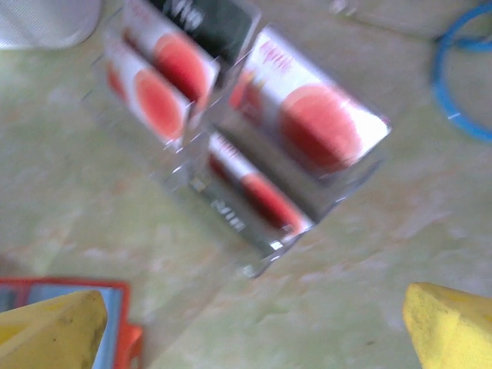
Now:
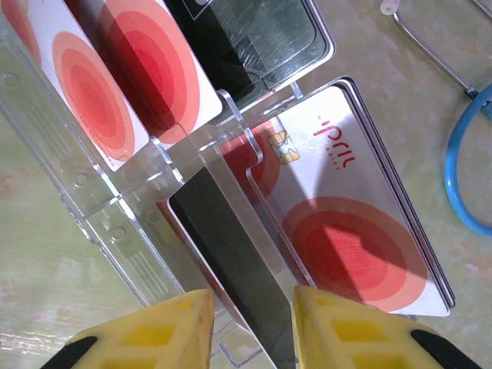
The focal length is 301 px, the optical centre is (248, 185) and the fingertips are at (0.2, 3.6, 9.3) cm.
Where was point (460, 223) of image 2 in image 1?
[479, 142]
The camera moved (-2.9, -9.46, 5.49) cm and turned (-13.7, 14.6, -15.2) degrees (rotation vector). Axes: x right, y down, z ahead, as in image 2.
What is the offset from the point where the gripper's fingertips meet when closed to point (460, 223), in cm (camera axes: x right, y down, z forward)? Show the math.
Match in image 1: (479, 142)
Lens distortion: small
Corrected for the turn = (479, 142) rotated by (13.7, -14.6, 15.2) degrees = (393, 125)
Disparity in y = 125 - 223 = -98 px
Pixels from centre = 125 - 185 = -60 px
Depth = (focal length × move down - pixels from centre × move ahead) / disparity = (301 × (-9.46) - (-60) × 5.49) / (-98) = (-2847.46 - (-329.4)) / (-98) = -2518.06 / (-98) = 25.7 cm
Right of the camera ≈ 18.5 cm
Down from the camera ≈ 3.3 cm
From the fingertips = (right, down, depth) - fingertips = (18.5, 3.3, 25.7) - (0.2, 3.6, 9.3) = (18.3, -0.3, 16.4) cm
Would closing now pinch that exact spot? no
